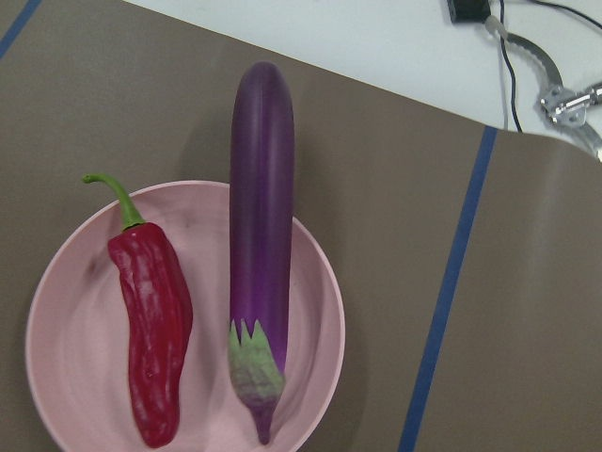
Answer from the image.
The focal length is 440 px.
Give the 3D distance separating point column 300, row 103 and point column 84, row 368.
(A) 25 cm
(B) 8 cm
(C) 14 cm
A

What's the additional depth of point column 555, row 84 compared with point column 300, row 103?
(A) 8 cm
(B) 12 cm
(C) 19 cm
B

Which has the lower depth value, point column 279, row 13 or point column 51, row 361?
(A) point column 51, row 361
(B) point column 279, row 13
A

Guess how far point column 456, row 210 is from the lens.
(A) 20 cm
(B) 33 cm
(C) 12 cm
(D) 7 cm
B

